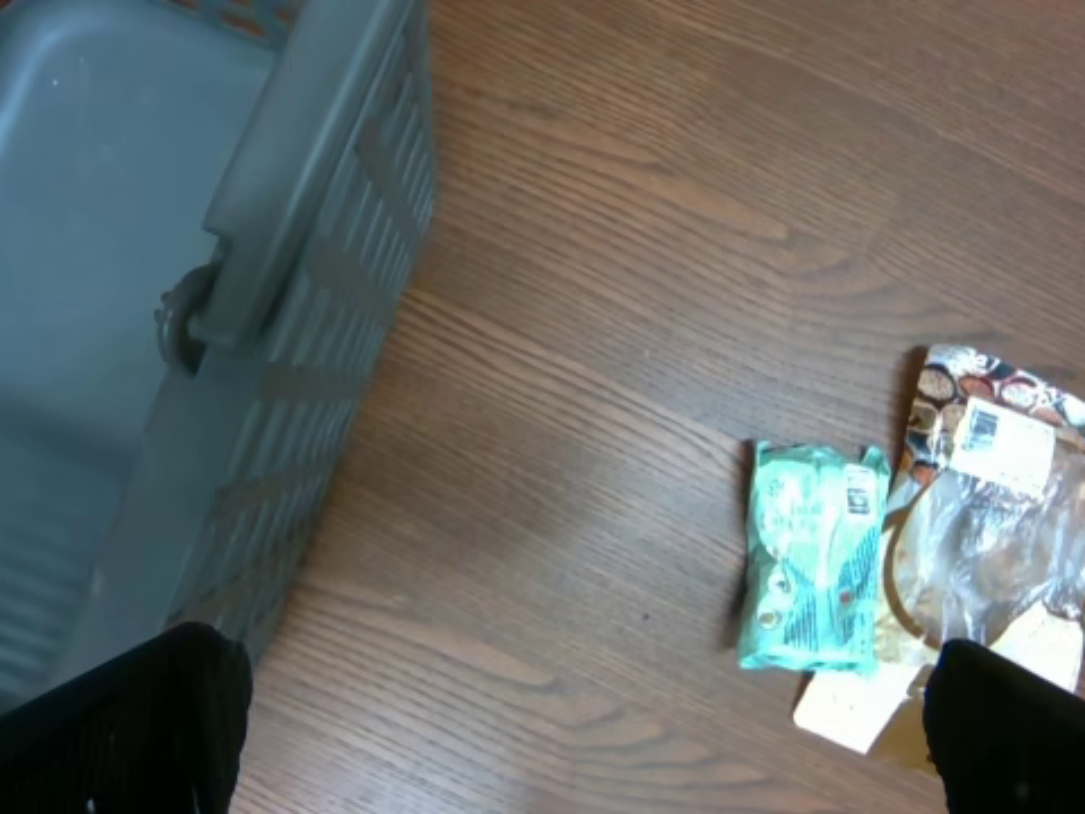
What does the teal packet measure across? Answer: 7 centimetres
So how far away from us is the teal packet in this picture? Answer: 39 centimetres
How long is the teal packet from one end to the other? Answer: 12 centimetres
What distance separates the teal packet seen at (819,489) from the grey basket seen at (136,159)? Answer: 40 centimetres
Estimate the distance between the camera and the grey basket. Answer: 38 centimetres
